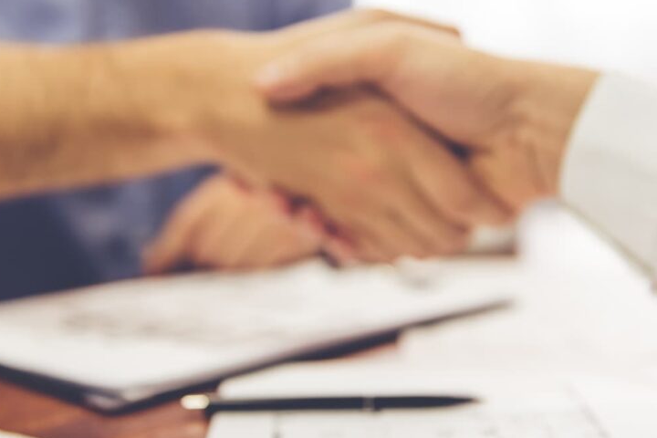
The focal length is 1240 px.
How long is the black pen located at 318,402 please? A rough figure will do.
5 inches, roughly.
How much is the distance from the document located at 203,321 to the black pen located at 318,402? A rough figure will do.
Somewhere around 7 inches.
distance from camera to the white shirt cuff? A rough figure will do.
Roughly 24 inches.
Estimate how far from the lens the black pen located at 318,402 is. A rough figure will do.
21 inches or so.
